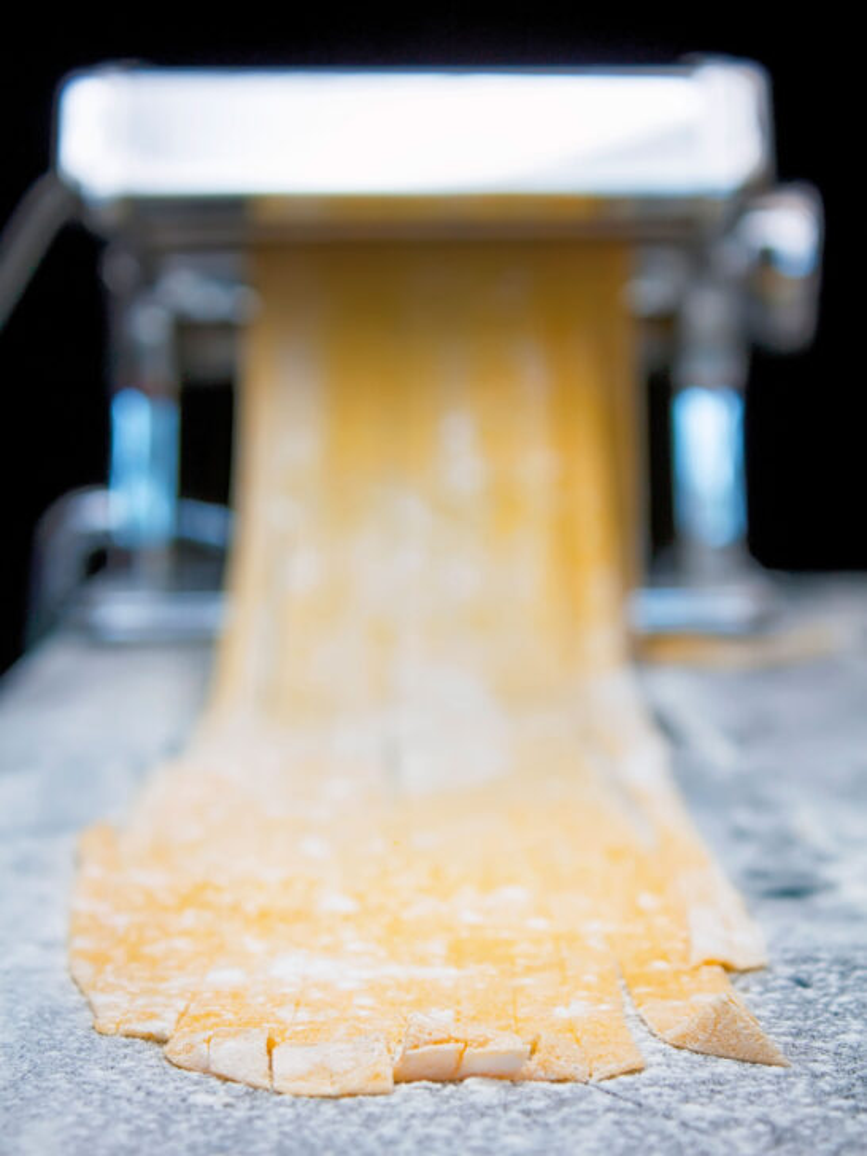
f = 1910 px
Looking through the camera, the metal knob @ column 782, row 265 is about 21.1 inches away.
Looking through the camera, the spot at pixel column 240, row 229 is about 20.2 inches away.
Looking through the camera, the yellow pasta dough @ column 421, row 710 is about 18.0 inches away.
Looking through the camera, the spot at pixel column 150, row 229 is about 20.3 inches away.
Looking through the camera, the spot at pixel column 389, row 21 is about 28.1 inches away.
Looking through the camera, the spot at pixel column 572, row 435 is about 20.4 inches away.
